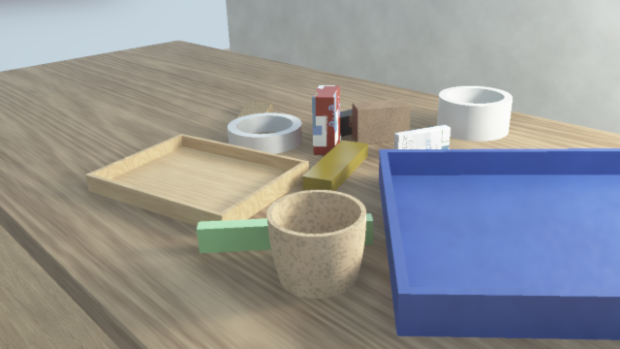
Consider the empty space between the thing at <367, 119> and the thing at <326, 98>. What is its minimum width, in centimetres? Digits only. 1.9
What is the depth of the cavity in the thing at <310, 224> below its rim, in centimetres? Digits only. 5.4
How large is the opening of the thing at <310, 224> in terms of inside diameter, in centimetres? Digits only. 7.0
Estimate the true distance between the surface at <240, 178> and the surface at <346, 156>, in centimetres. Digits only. 12.5
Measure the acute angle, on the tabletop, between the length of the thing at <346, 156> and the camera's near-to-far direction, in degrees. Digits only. 25
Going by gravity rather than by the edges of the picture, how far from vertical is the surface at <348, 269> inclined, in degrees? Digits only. 8
